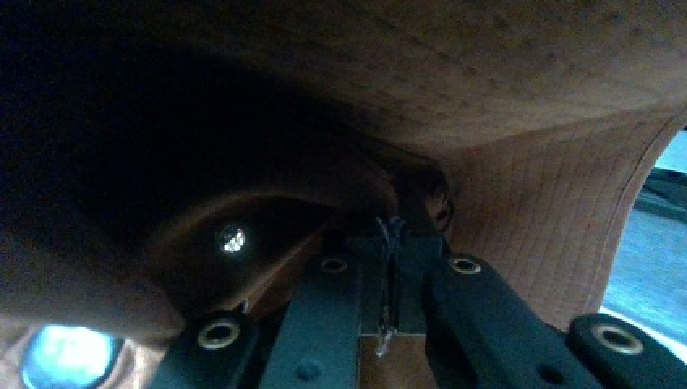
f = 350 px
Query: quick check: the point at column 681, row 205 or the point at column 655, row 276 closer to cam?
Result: The closer one is the point at column 655, row 276.
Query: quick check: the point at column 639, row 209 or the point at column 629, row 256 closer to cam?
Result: The closer one is the point at column 629, row 256.
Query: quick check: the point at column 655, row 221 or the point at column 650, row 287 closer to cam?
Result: The closer one is the point at column 650, row 287.
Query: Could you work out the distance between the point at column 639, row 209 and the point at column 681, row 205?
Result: I'd say 0.17m.
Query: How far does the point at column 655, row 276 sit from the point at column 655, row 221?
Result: The distance is about 0.35m.
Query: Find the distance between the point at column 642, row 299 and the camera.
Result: Approximately 1.15m.
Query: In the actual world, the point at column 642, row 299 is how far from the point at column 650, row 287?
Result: It comes to 0.07m.
